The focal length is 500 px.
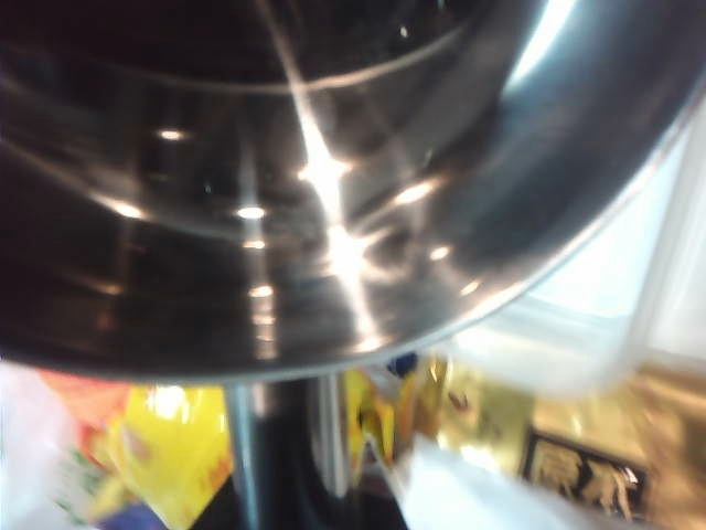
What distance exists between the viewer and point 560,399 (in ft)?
0.541

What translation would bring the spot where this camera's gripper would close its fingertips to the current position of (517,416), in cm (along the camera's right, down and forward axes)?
(6.2, 1.3, 7.5)

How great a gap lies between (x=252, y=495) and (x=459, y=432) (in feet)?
0.362

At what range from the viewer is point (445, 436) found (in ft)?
0.588

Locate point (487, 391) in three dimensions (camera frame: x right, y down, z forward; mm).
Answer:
(44, 44, 176)

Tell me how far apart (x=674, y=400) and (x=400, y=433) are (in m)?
0.087

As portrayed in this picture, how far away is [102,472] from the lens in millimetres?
322

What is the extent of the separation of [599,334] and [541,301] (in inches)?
0.89

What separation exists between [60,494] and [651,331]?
1.134ft

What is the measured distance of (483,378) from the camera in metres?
0.178

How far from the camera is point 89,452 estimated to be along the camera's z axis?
0.326 meters

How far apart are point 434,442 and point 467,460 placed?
13 mm

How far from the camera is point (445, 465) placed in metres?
0.175

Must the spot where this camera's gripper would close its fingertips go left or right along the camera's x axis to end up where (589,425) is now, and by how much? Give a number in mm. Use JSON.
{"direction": "right", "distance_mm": 81}

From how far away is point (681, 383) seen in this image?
154 mm

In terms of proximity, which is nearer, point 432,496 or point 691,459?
point 691,459

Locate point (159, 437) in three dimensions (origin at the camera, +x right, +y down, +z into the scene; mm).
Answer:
(-74, 63, 184)

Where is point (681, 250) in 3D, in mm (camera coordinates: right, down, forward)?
(126, -6, 199)

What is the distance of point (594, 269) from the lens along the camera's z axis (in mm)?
194

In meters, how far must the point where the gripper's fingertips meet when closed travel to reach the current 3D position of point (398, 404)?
0.086

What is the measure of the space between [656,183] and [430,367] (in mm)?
112

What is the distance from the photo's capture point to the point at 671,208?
7.82 inches

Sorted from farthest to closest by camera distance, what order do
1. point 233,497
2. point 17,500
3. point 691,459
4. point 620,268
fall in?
point 17,500 > point 620,268 > point 691,459 > point 233,497

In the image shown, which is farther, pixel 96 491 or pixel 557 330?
pixel 96 491

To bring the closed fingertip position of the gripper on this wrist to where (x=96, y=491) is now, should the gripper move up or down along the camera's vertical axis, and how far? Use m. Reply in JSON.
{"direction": "down", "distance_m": 0.103}

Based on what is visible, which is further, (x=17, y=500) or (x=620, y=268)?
(x=17, y=500)

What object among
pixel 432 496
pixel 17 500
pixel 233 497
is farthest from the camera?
pixel 17 500
